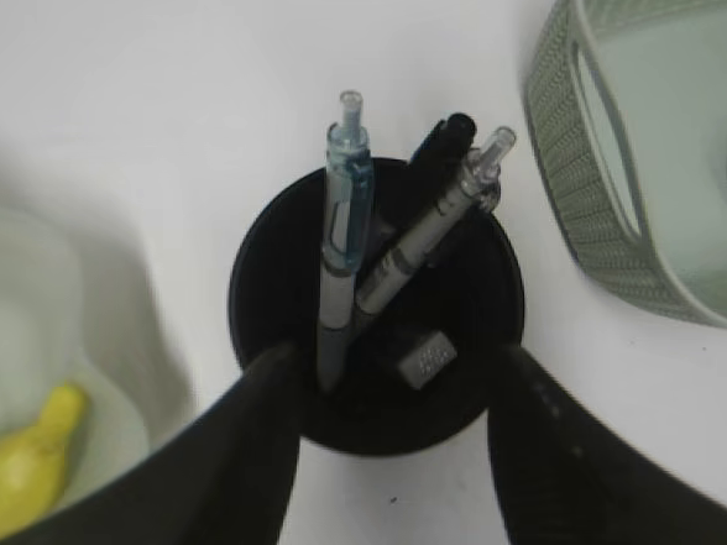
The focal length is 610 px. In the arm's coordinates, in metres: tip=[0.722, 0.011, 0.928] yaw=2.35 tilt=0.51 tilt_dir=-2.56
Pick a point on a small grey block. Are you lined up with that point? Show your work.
Small grey block: pixel (425, 359)
Going straight down, the gripper lands at: (362, 364)
Offset right in the image ≈ 0.018 m
Offset up in the image ≈ 0.004 m
Image right, in the arm's axes = (cos(yaw), sin(yaw)) = (cos(2.35), sin(2.35)) = (-0.703, 0.711)
Image up, in the arm's axes = (-sin(yaw), cos(yaw)) = (-0.711, -0.703)
Move = offset right × image right + offset up × image up = 0.018 × (-0.703, 0.711) + 0.004 × (-0.711, -0.703) = (-0.015, 0.010) m
Goal = tip + move = (0.722, 0.011) + (-0.015, 0.010) = (0.707, 0.021) m
Distance to move = √((-0.015)² + 0.010²) = 0.018 m
Lined up (within 0.02 m)? 0.018 < 0.02, so yes
